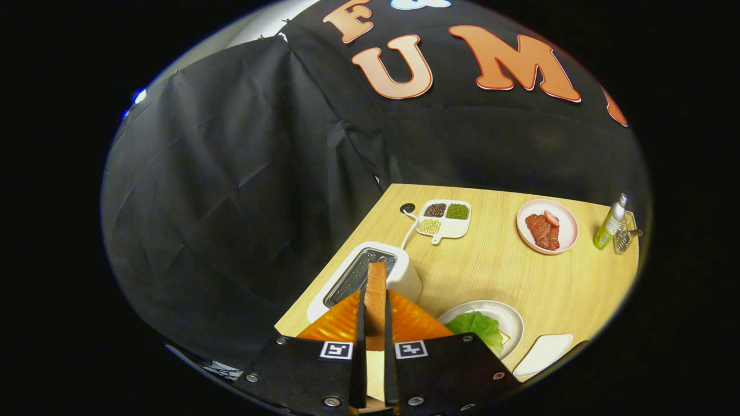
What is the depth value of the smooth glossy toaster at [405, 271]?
29.2 centimetres
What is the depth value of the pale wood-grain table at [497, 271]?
35.7 centimetres
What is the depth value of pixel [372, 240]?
60.1 centimetres
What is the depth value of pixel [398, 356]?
5.6 centimetres
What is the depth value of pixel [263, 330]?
67.9 centimetres
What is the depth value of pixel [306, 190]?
89.9 centimetres
